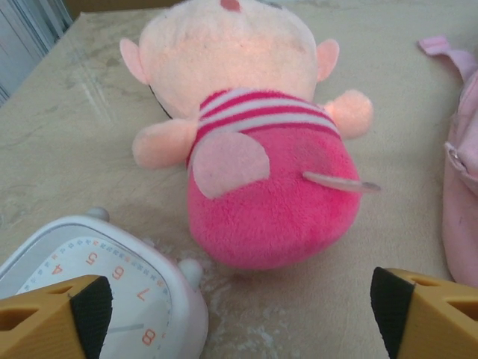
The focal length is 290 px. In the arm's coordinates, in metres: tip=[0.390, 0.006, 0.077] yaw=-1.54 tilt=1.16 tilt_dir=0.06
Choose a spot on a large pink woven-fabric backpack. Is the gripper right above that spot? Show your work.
Large pink woven-fabric backpack: at (460, 181)
Going straight down, the gripper lands at: (251, 336)
Gap right in the picture ~ 0.125 m
Gap up in the picture ~ 0.077 m
Picture right, in the arm's axes = (cos(yaw), sin(yaw)) = (cos(-1.54), sin(-1.54)) = (0.031, -1.000)
Picture up, in the arm's axes = (-sin(yaw), cos(yaw)) = (1.000, 0.031)
Move = gap right * picture right + gap up * picture up = 0.125 * (0.031, -1.000) + 0.077 * (1.000, 0.031) = (0.081, -0.123) m
New position = tip + move = (0.390, 0.006) + (0.081, -0.123) = (0.471, -0.117) m
Length of the move = sqrt(0.081**2 + (-0.123)**2) = 0.147 m
Lined up (within 0.02 m)? 0.147 >= 0.02, so no
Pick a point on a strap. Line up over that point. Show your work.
Strap: at (435, 45)
Going straight down, the gripper lands at: (251, 336)
Gap right in the picture ~ 0.186 m
Gap up in the picture ~ 0.251 m
Picture right, in the arm's axes = (cos(yaw), sin(yaw)) = (cos(-1.54), sin(-1.54)) = (0.031, -1.000)
Picture up, in the arm's axes = (-sin(yaw), cos(yaw)) = (1.000, 0.031)
Move = gap right * picture right + gap up * picture up = 0.186 * (0.031, -1.000) + 0.251 * (1.000, 0.031) = (0.257, -0.178) m
New position = tip + move = (0.390, 0.006) + (0.257, -0.178) = (0.647, -0.172) m
Length of the move = sqrt(0.257**2 + (-0.178)**2) = 0.313 m
Lined up to begin with (within 0.02 m)? 0.313 >= 0.02, so no
